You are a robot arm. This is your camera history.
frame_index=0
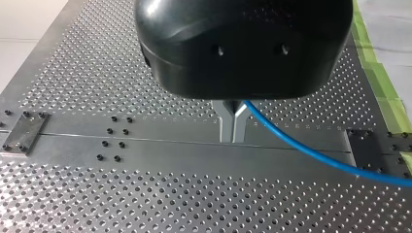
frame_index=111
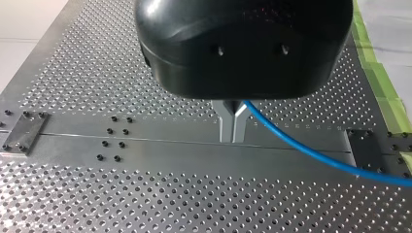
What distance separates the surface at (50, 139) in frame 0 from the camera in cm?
54.4 centimetres
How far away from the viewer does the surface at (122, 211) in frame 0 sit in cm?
45.9 centimetres
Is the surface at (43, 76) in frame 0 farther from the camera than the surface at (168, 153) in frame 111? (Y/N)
Y
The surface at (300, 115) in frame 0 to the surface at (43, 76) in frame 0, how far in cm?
56.1 centimetres
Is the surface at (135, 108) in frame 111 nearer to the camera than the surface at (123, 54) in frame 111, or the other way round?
the surface at (135, 108) in frame 111
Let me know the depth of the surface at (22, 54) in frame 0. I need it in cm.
178.9 centimetres
